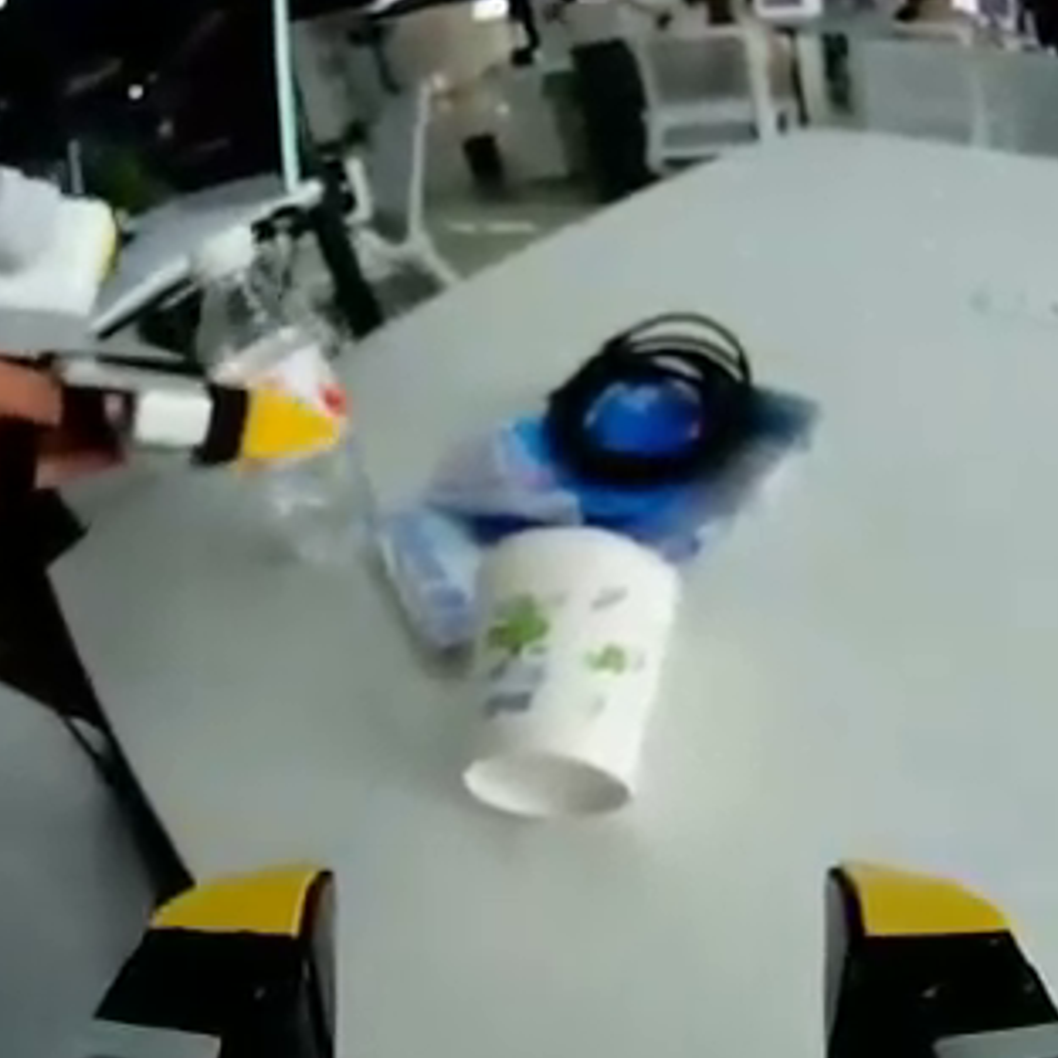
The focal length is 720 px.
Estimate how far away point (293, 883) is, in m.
0.093
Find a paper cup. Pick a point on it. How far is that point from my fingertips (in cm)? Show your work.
Where the fingertips would meet: at (616, 846), depth ≈ 12.8 cm
Paper cup: at (578, 605), depth ≈ 22.6 cm
Forward = object depth − fingertip depth = 22.6 − 12.8 = 9.8 cm
Right of the fingertips ≈ -0.5 cm
Down from the fingertips ≈ -3.9 cm
Distance = √(forward² + right² + down²) = √(9.8² + (-0.5)² + (-3.9)²) = 10.6 cm
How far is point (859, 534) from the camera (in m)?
0.299
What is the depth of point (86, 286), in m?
0.226
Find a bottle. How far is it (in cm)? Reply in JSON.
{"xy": [262, 337], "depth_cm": 30.0}
